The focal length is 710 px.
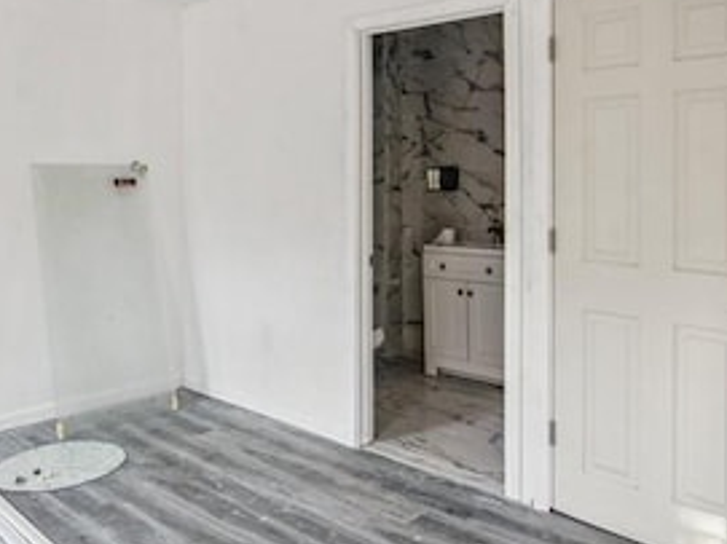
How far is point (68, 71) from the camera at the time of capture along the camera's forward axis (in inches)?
152

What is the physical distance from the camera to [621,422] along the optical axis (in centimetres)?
329

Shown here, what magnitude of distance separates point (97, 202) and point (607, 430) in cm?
281

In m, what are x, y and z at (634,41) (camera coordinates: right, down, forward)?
(0.99, -0.91, 3.06)

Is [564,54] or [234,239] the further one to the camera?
[234,239]

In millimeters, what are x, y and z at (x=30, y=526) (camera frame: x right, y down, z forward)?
(-1360, 1051, 2797)

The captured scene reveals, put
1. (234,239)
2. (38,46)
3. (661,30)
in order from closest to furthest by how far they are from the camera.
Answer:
(661,30) → (38,46) → (234,239)

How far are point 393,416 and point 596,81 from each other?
225cm

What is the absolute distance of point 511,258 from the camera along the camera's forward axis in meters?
3.48

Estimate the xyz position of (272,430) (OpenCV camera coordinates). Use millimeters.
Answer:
(-555, 886, 4174)

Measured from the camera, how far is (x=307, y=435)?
414 cm

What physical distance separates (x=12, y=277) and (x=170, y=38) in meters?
1.91

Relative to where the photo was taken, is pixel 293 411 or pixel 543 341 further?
pixel 293 411

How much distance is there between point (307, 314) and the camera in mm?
4137

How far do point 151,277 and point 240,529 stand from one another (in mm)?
1910

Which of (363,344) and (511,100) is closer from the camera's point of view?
(511,100)

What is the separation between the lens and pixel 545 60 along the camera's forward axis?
10.6 feet

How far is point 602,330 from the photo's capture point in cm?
329

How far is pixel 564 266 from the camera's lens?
334 cm

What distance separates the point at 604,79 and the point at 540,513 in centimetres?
182

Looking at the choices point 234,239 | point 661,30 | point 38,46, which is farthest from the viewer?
point 234,239

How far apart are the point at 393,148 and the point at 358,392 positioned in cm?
229

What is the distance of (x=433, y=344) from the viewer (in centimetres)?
548
